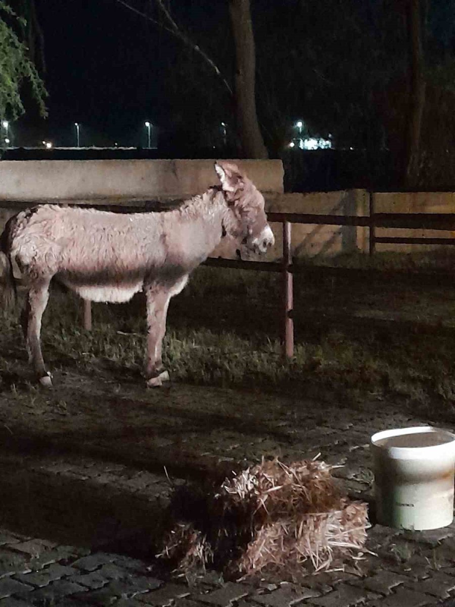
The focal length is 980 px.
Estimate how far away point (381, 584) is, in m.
4.141
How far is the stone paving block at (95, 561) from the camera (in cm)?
437.9
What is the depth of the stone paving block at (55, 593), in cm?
406.6
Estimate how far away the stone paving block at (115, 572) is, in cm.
425.8
